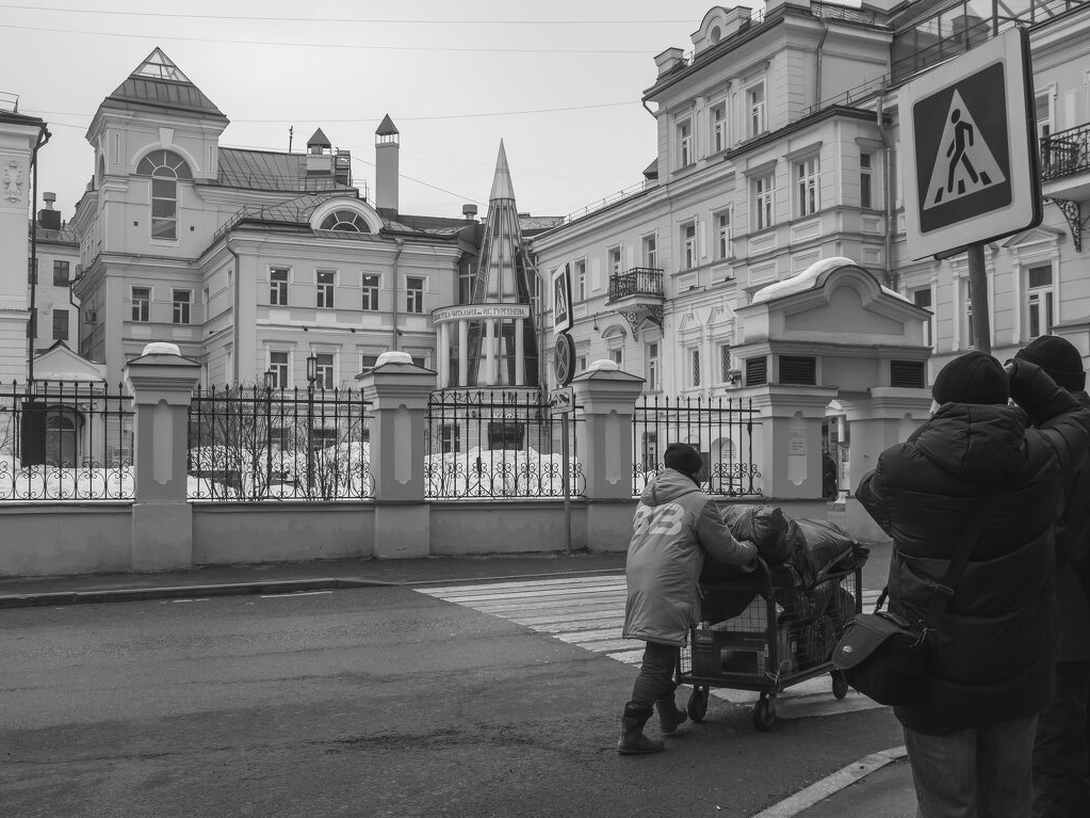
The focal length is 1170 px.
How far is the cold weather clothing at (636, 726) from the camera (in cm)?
605.0
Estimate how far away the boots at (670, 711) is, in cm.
652.0
